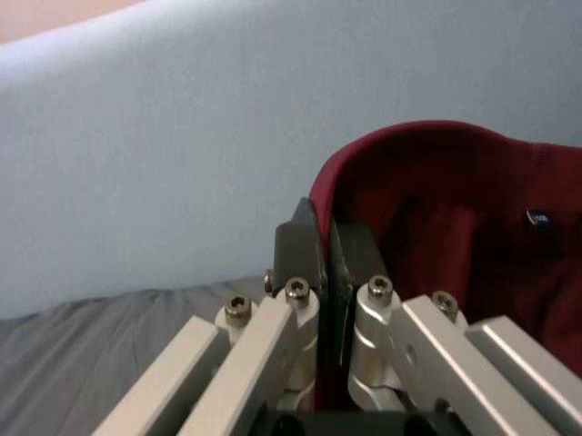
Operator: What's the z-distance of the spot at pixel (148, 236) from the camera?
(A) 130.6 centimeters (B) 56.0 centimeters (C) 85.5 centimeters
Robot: B
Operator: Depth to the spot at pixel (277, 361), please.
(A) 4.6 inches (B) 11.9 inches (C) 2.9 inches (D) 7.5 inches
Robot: C
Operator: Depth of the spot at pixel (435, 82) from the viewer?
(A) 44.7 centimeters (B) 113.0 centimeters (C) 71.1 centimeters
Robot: A
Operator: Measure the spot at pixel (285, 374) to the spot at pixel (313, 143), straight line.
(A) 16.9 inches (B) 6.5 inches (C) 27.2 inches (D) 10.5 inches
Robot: A
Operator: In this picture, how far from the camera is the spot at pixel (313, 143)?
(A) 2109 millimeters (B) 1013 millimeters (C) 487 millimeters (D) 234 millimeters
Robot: C
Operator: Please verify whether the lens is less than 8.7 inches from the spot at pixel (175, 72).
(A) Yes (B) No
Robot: B
